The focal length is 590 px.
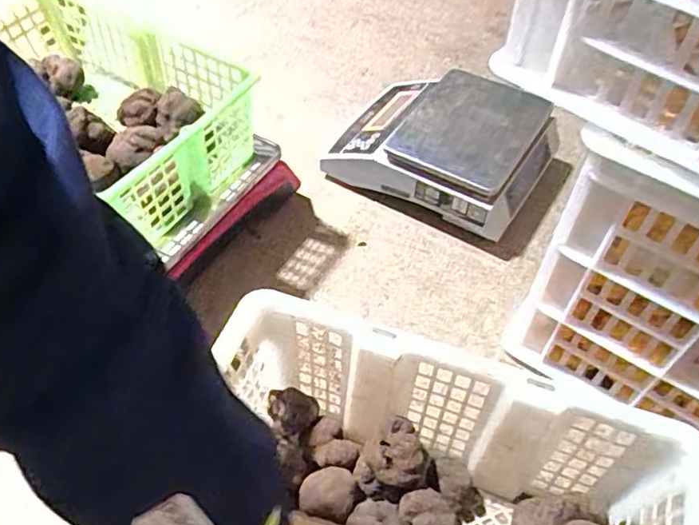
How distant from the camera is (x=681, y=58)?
370 mm

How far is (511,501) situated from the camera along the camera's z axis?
534mm

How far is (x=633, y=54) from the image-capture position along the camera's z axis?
37.5cm

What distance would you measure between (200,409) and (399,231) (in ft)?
1.517

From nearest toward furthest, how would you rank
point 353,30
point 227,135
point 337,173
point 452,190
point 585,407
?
point 585,407, point 227,135, point 452,190, point 337,173, point 353,30

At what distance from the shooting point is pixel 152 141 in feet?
1.974

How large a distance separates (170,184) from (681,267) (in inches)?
16.95

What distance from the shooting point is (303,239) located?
2.368 ft

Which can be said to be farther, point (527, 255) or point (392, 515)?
point (527, 255)

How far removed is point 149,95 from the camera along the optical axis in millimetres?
639

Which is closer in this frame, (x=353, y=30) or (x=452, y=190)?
(x=452, y=190)

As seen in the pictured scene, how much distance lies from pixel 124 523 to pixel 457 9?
1.015 metres

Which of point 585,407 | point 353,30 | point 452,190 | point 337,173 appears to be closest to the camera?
point 585,407

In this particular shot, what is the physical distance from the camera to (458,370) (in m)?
0.446

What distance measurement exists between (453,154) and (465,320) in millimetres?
190

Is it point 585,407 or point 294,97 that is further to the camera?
point 294,97

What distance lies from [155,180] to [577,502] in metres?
0.442

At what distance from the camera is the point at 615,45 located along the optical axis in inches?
14.96

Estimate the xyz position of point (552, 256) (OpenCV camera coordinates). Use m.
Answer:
(0.172, -0.005, 0.510)

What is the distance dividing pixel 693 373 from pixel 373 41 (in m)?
0.739

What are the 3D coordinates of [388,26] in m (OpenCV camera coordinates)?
(0.067, -0.404, 1.028)

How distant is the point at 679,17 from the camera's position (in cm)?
34.8

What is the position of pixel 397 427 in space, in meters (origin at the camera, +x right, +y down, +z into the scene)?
(0.040, 0.137, 0.493)
